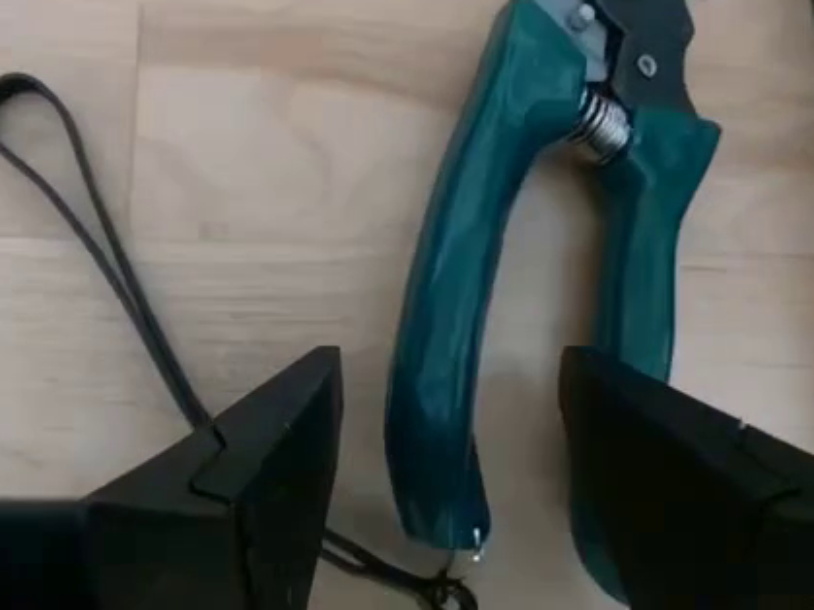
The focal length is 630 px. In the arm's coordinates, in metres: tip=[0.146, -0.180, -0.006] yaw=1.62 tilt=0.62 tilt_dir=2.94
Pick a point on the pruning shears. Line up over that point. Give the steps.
Pruning shears: pixel (471, 232)
Spot straight below the gripper: (447, 370)
Gap right in the image ≈ 0.002 m
Gap up in the image ≈ 0.022 m
Image right, in the arm's axes = (cos(yaw), sin(yaw)) = (cos(1.62), sin(1.62)) = (-0.049, 0.999)
Image up, in the arm's axes = (-sin(yaw), cos(yaw)) = (-0.999, -0.049)
Move = gap right × image right + gap up × image up = 0.002 × (-0.049, 0.999) + 0.022 × (-0.999, -0.049) = (-0.022, 0.001) m
Target = tip + move = (0.146, -0.180) + (-0.022, 0.001) = (0.124, -0.179) m
Distance to move = √((-0.022)² + 0.001²) = 0.022 m
Lined up already (within 0.02 m)? 0.022 ≥ 0.02, so no
